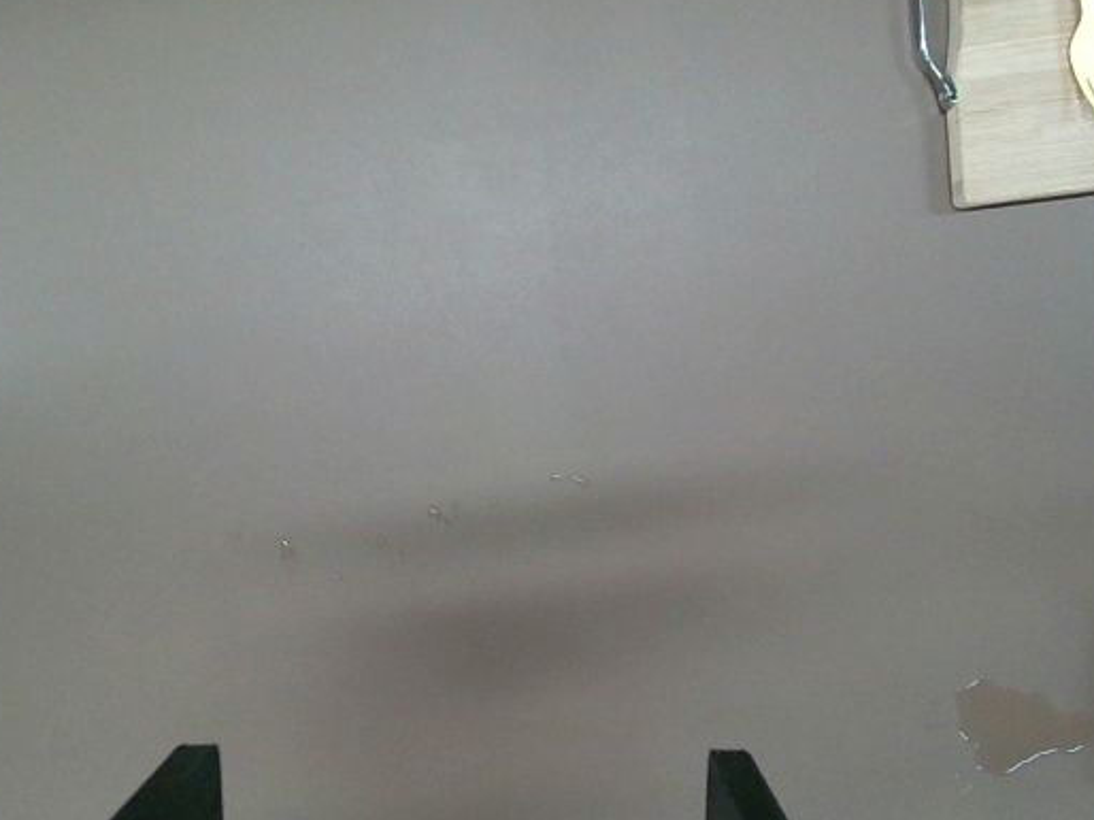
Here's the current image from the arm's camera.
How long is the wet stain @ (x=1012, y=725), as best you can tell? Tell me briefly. Maybe 88 millimetres.
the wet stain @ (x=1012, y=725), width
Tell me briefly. Approximately 56 millimetres.
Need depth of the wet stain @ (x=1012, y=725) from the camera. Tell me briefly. Close to 561 millimetres.
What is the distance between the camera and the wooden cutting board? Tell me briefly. Depth: 502 millimetres.
